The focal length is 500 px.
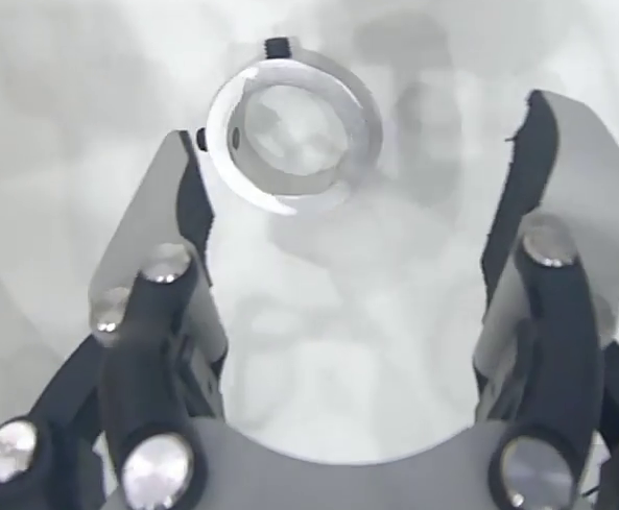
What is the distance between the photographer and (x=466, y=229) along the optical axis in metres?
0.165

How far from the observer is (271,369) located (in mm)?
218

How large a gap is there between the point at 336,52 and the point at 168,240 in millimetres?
77

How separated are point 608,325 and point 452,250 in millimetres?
94

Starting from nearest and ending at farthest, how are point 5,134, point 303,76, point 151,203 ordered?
point 151,203 → point 303,76 → point 5,134

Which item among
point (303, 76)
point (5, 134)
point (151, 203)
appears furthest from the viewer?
point (5, 134)

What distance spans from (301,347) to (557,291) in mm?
142

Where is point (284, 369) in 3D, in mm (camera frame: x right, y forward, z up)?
(-11, 217, -45)

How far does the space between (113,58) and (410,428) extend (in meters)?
0.181

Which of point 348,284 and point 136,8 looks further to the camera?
point 348,284

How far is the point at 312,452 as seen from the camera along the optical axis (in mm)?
239

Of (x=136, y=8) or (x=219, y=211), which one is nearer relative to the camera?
(x=136, y=8)

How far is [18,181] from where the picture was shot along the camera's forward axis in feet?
0.622

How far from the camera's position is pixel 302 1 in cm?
13.3

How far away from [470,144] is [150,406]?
0.373ft

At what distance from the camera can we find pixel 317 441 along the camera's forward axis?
235mm

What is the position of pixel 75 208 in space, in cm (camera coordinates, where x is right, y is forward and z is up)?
(-8.7, 19.1, 1.8)

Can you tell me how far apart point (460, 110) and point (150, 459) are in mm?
118

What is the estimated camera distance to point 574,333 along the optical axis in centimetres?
7.3

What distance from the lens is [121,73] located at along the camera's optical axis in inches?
6.19

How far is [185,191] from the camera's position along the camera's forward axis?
111 millimetres

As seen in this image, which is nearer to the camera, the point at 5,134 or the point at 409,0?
the point at 409,0

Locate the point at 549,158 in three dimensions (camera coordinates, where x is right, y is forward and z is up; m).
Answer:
(0.045, 0.089, 0.017)
